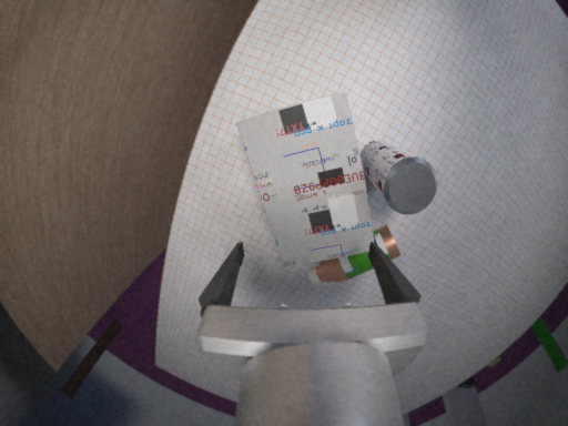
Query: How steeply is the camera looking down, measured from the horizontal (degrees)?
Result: 65°.
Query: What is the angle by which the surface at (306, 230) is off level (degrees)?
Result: 0°.
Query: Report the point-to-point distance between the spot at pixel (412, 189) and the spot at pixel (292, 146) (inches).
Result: 5.0 inches.
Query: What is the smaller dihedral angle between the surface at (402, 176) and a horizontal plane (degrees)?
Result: 0°.
